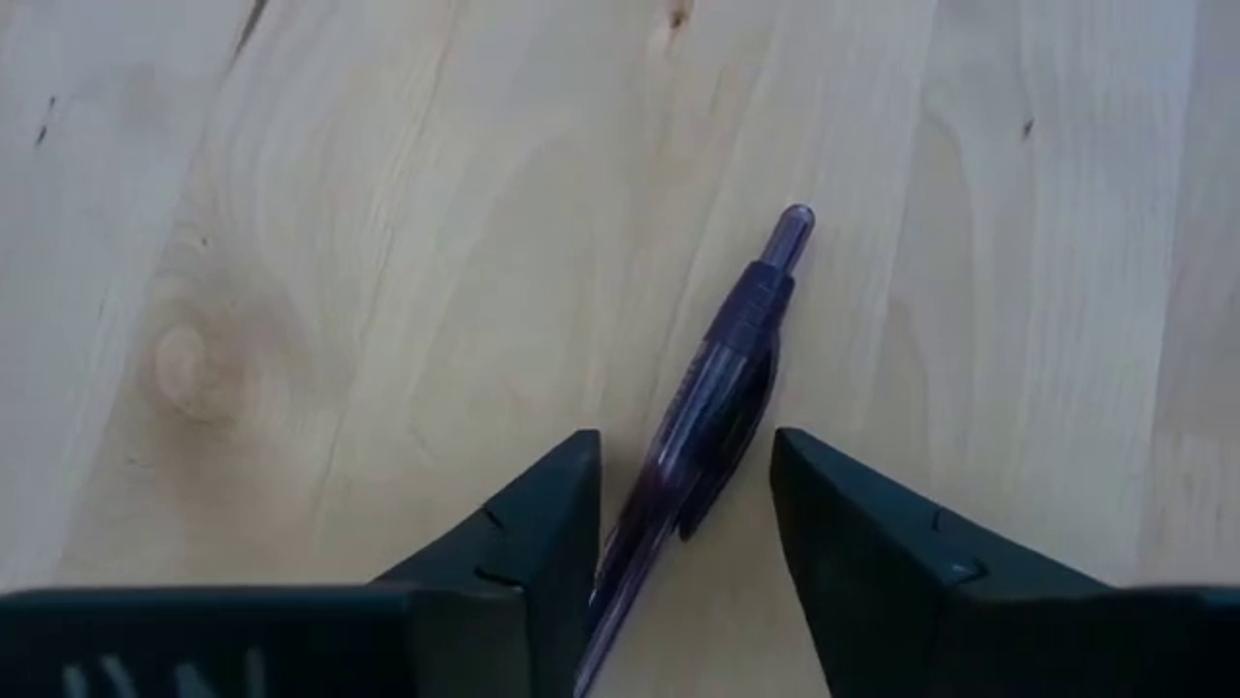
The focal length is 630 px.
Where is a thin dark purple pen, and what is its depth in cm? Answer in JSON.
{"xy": [706, 419], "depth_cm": 10.8}
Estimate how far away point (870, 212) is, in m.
0.119
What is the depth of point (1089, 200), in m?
0.117
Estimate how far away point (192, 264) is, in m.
0.128
